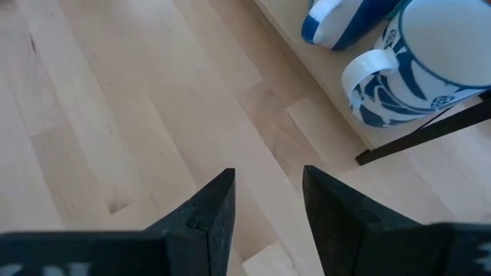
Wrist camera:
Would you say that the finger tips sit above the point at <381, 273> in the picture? Yes.
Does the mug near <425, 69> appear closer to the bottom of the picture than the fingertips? No.
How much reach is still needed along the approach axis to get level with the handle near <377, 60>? 3.6 inches.
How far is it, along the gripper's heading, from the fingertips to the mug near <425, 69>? 3.0 inches.
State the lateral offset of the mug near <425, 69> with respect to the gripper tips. Right by 4.4 inches.
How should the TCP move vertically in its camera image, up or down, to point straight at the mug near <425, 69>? Up.
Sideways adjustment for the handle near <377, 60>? Right by 3.3 inches.
